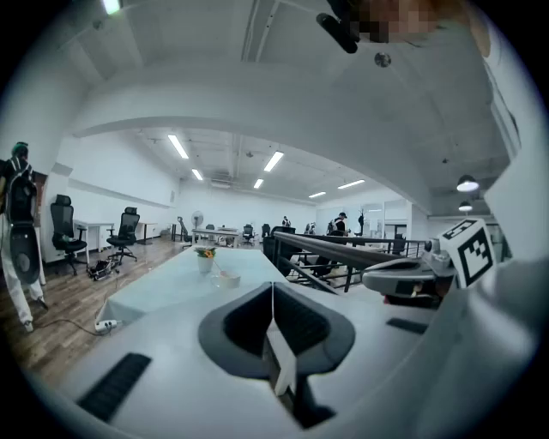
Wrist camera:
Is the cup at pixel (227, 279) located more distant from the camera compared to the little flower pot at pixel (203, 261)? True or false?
false
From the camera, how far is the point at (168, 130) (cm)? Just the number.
239.3
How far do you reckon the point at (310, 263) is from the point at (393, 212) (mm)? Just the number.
4243
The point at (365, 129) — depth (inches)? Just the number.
58.3
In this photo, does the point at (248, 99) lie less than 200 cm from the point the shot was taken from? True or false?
true
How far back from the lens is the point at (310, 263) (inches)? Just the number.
86.0
